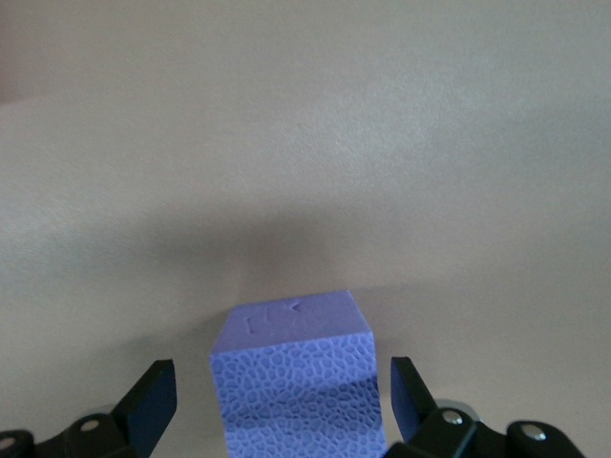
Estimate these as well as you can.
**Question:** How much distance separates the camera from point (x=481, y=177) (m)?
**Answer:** 0.184 m.

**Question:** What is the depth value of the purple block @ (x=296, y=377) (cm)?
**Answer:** 13.6 cm.

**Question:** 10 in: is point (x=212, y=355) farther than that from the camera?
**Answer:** No.

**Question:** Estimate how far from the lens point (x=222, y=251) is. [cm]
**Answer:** 18.7 cm.

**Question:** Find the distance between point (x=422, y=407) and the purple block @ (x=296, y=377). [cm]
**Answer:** 4.5 cm.

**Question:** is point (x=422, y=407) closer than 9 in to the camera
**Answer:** Yes.

